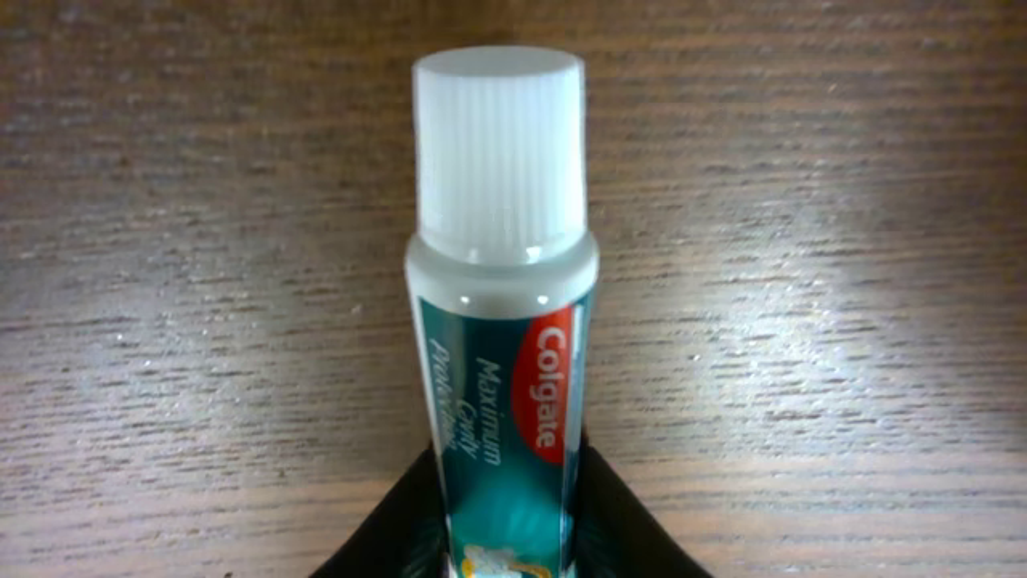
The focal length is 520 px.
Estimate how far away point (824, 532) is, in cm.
11.1
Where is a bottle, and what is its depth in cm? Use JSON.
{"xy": [501, 251], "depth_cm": 5.8}
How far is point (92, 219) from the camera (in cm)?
7.2
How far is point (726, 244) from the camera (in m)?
0.076
